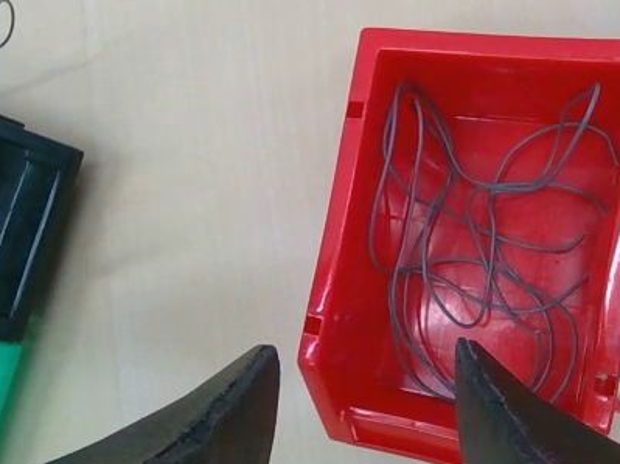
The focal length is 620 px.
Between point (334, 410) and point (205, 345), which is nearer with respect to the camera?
point (334, 410)

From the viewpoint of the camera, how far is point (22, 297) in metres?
0.374

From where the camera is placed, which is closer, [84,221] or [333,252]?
[333,252]

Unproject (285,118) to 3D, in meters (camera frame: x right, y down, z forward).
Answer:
(-0.013, -0.063, 0.355)

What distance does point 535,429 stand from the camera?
0.279ft

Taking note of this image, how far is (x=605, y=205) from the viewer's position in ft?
0.900

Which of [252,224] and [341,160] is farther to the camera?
[252,224]

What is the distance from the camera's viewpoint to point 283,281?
1.121ft

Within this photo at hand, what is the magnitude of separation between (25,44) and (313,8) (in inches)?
8.24

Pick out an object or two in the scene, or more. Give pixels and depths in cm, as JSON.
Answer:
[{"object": "black bin", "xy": [27, 235], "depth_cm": 37.2}, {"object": "red bin", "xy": [400, 413], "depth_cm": 26.6}]

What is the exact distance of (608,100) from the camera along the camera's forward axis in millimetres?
242

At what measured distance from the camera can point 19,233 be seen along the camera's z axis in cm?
37.1

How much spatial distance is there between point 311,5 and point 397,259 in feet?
0.525

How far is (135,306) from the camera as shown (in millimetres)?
379

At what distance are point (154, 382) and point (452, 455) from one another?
19.0 centimetres

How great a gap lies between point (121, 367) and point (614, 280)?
287 millimetres

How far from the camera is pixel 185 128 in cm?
38.2

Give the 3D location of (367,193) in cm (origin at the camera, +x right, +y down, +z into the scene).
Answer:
(2.4, -1.6, 25.8)
